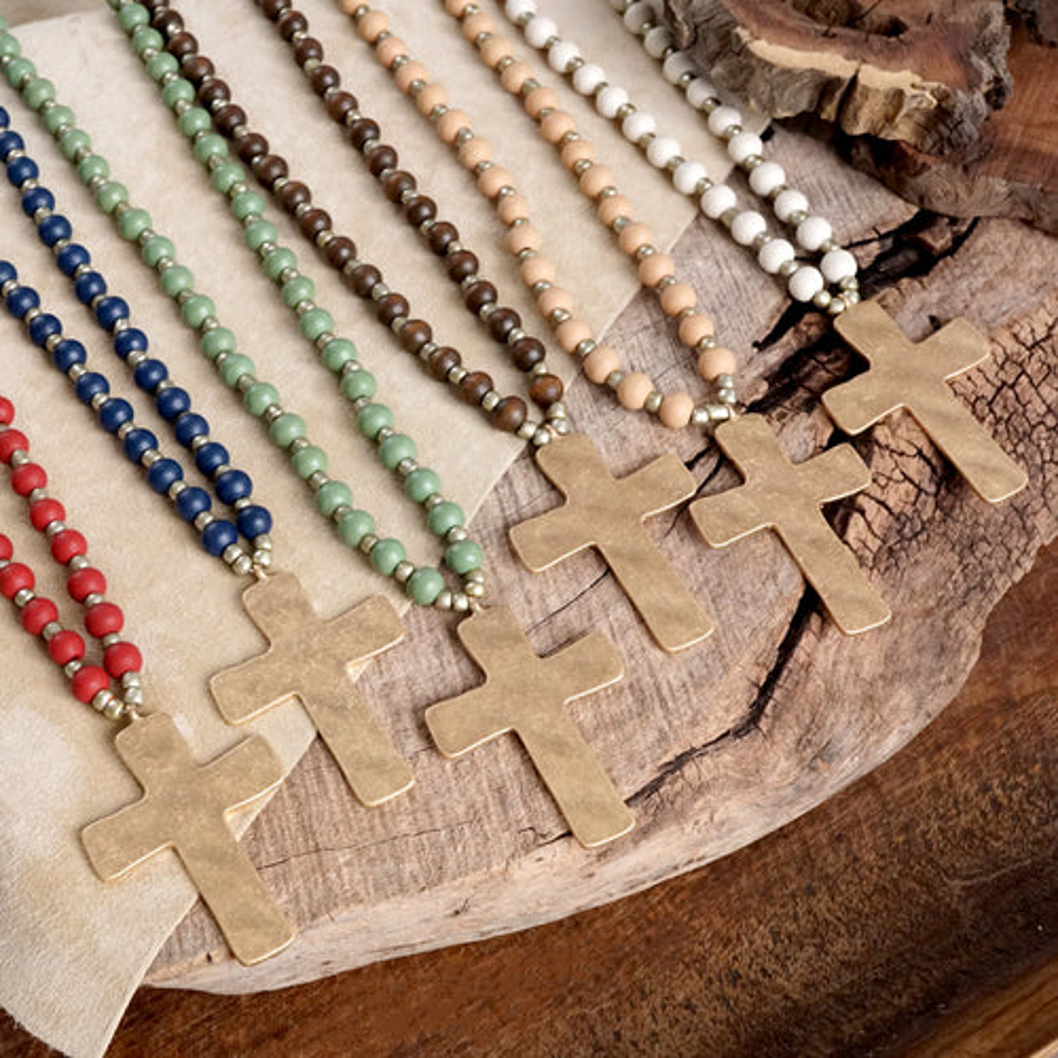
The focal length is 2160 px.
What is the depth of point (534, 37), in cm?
71.1
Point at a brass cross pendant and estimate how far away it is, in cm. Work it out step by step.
Pixel: (195, 828)
Endpoints: (132, 724), (271, 955)
Span in pixels = √((271 − 132)² + (955 − 724)²) = 270 px
Physical span ≈ 6.8 cm
Depth = focal length × physical span ÷ span in pixels = 2160 × 6.8 ÷ 270 = 54.4 cm
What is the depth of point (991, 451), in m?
0.63
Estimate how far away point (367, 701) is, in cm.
57.4
